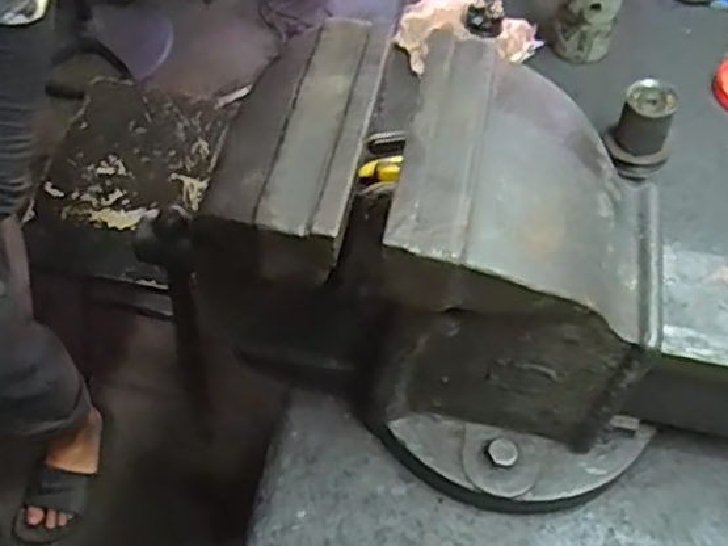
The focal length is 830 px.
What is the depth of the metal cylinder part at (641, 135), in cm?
85.6
